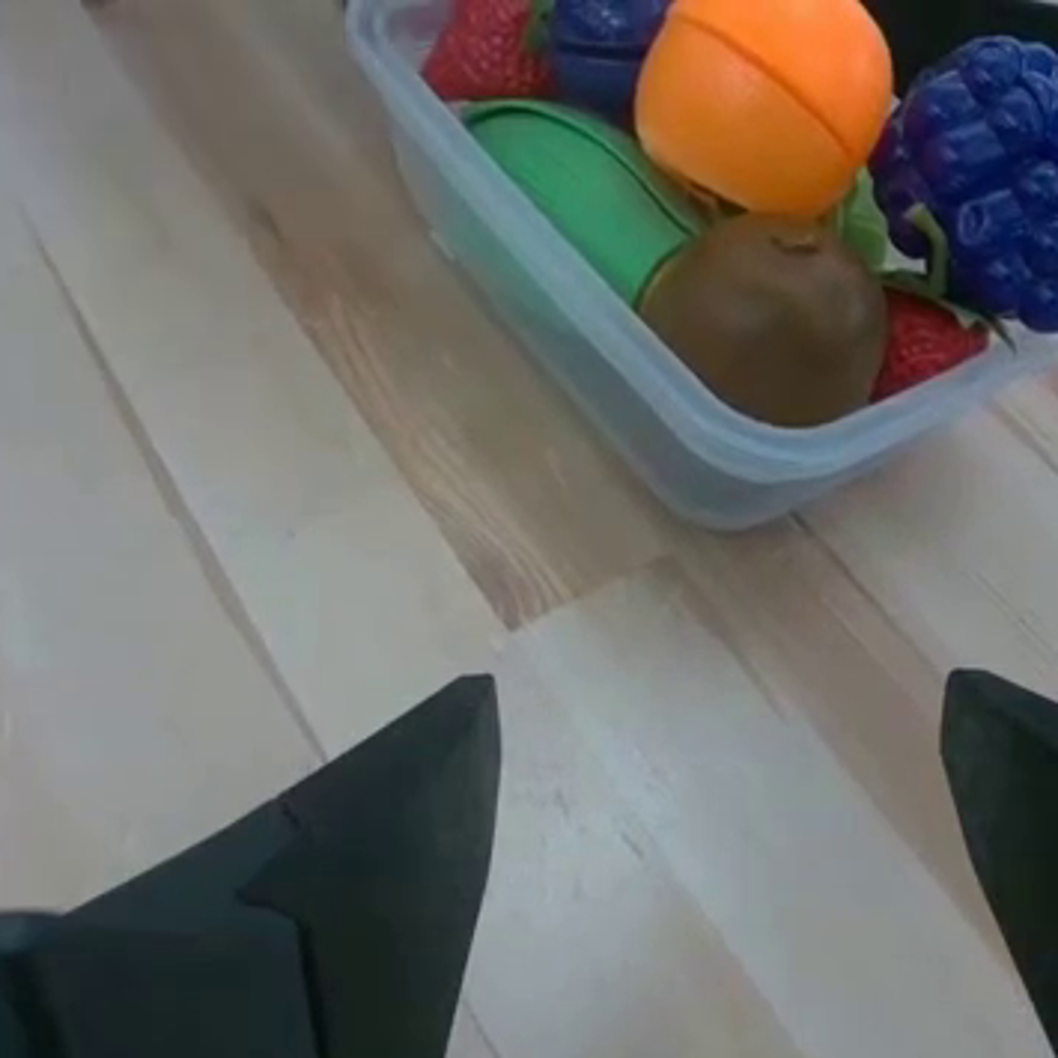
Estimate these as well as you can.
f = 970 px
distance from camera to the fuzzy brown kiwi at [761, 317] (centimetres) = 18.5
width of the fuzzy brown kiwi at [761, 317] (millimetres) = 48
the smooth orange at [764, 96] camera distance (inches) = 7.4
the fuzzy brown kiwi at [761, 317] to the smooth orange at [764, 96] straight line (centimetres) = 4.4
